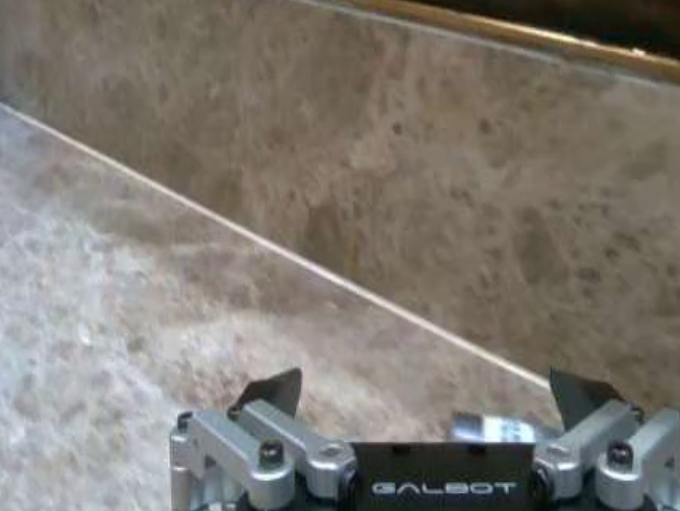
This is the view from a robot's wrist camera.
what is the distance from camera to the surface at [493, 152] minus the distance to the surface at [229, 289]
around -9.1 centimeters

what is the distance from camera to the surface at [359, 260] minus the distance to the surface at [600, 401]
around 15.9 centimeters

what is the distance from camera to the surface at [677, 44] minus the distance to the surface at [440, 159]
around -7.7 centimeters

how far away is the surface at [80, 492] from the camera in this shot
around 23.6 centimeters

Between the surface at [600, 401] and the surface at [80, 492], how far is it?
around 20.9 centimeters

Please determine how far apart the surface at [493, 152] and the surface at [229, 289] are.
around 17.2 centimeters

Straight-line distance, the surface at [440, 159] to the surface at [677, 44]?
around 10.9 centimeters

